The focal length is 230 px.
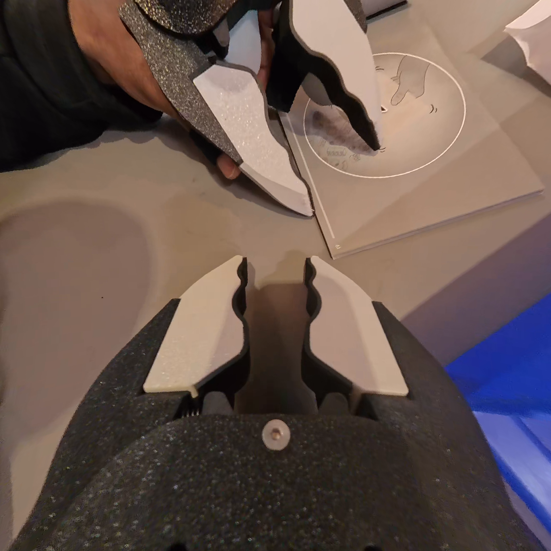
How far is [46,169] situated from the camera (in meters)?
0.23

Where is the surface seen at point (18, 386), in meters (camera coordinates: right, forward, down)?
(-0.188, 0.169, 0.081)

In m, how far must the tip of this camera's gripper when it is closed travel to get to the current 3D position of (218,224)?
0.06

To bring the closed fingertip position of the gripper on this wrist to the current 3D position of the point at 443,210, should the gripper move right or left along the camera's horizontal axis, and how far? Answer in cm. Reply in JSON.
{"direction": "right", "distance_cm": 10.3}

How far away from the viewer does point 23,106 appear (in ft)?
0.59

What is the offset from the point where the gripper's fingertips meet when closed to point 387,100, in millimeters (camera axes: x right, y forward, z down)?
(82, 24, -118)

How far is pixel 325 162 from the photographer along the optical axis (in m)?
0.17

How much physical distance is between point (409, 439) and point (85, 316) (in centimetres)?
21.1

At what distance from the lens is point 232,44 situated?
119 millimetres

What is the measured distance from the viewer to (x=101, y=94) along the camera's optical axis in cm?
17.0

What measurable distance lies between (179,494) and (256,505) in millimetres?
14

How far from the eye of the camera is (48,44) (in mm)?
150

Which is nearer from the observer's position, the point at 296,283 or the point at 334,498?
the point at 334,498

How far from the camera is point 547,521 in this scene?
0.218 feet

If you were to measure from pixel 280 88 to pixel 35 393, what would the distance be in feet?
0.90

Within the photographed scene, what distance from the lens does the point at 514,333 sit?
0.332 ft

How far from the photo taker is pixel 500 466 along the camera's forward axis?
2.84 inches

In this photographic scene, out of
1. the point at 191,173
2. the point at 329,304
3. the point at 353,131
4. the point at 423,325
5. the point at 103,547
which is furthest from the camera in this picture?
the point at 191,173

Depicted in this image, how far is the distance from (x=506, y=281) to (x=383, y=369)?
11.4 centimetres

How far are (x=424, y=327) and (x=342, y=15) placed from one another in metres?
0.16

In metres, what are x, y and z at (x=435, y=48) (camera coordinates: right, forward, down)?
(0.119, 0.171, -0.168)

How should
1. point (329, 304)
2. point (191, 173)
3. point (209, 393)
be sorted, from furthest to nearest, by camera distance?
1. point (191, 173)
2. point (329, 304)
3. point (209, 393)

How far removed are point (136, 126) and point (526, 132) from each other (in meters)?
0.30

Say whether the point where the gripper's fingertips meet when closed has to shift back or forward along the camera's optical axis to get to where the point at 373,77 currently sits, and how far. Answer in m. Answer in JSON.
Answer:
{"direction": "back", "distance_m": 0.019}

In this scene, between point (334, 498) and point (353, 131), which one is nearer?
point (334, 498)

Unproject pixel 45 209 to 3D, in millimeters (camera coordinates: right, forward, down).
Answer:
(-210, 211, -60)
